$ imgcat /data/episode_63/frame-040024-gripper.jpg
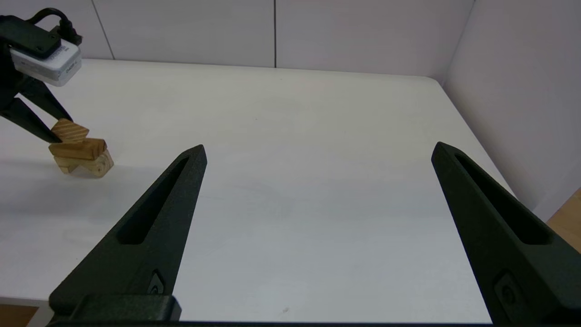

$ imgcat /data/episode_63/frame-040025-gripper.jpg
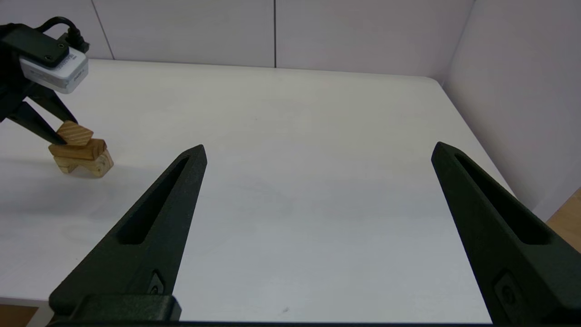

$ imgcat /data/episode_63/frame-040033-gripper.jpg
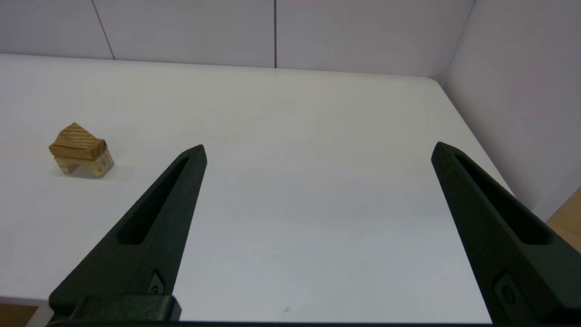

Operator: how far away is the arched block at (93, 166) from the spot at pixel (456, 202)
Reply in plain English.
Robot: Somewhere around 18.4 inches.
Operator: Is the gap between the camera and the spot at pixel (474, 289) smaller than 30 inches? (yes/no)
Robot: Yes
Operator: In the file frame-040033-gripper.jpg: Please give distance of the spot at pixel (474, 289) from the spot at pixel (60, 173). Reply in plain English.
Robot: My estimate is 22.4 inches.
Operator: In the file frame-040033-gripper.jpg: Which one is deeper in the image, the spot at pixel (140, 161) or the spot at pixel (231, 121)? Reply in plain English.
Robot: The spot at pixel (231, 121) is farther.
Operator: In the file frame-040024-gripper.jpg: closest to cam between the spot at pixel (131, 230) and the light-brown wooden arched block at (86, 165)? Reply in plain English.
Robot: The spot at pixel (131, 230) is closer.
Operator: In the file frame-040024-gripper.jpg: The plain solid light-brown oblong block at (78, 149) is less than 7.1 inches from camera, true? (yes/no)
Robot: No
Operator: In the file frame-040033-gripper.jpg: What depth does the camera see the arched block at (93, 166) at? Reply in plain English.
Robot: 16.5 inches, roughly.
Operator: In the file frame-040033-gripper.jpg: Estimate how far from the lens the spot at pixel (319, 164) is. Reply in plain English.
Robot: I'd estimate 18.3 inches.
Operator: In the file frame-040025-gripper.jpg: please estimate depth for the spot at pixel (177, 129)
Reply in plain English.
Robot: Roughly 20.7 inches.
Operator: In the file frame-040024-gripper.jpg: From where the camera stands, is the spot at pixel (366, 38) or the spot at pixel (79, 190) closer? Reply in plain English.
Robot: The spot at pixel (79, 190) is closer to the camera.
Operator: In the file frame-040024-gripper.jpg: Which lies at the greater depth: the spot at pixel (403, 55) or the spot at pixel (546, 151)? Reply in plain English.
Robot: It would be the spot at pixel (403, 55).
